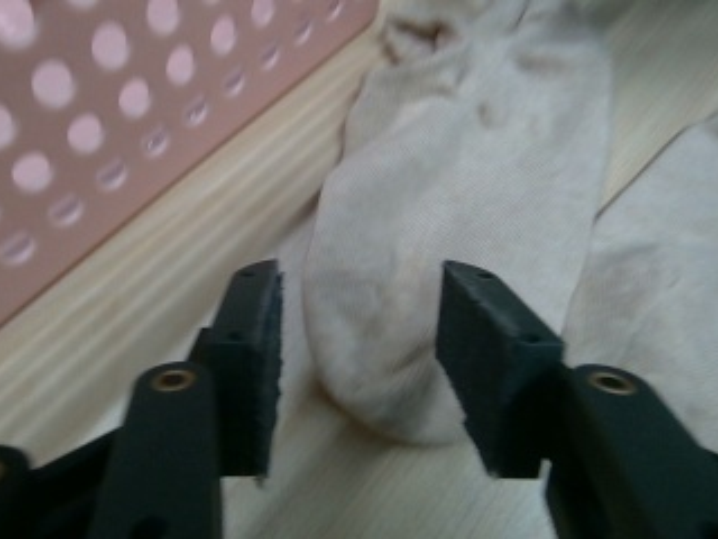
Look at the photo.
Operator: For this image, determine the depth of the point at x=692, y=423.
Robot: roughly 12.6 centimetres
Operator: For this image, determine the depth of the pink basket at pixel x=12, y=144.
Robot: roughly 9.7 centimetres
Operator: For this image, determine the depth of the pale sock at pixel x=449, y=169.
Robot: roughly 15.5 centimetres
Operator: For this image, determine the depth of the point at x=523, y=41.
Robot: roughly 18.5 centimetres
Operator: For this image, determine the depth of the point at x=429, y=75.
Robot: roughly 17.5 centimetres
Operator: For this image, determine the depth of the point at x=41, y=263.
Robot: roughly 12.4 centimetres
